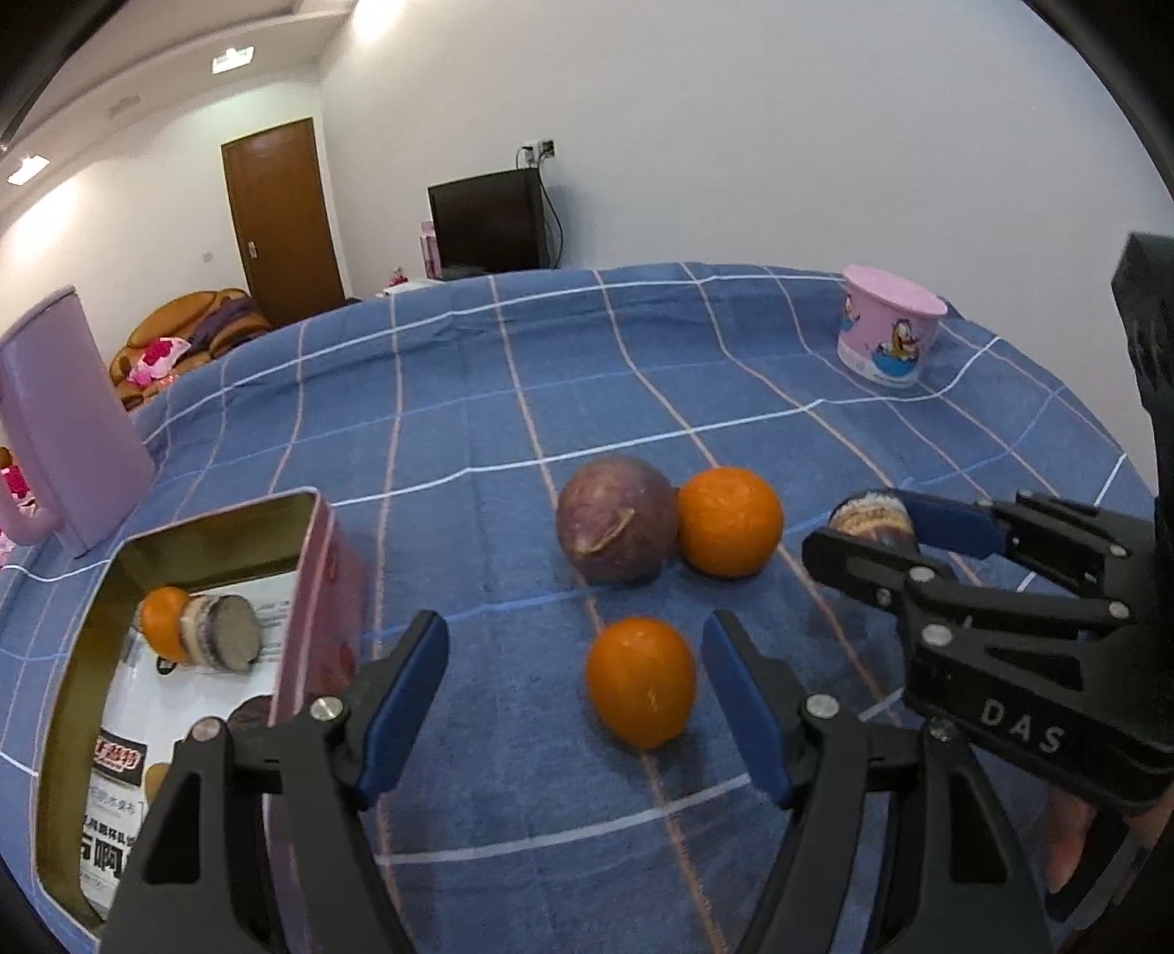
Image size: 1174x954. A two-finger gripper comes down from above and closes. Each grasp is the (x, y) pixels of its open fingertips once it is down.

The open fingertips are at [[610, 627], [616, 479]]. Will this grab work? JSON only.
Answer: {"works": true}

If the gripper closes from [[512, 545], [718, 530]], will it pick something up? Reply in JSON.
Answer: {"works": true}

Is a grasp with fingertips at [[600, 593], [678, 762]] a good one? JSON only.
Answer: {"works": false, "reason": "blocked"}

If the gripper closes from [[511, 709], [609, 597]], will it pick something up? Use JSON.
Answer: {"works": false, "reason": "slips"}

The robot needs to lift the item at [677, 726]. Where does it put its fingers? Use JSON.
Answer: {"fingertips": [[551, 684], [723, 705]]}

